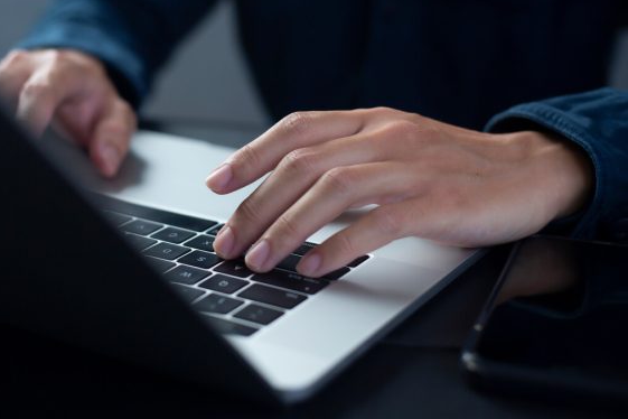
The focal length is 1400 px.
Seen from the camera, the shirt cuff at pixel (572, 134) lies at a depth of 0.71m.
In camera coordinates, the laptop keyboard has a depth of 0.62m.
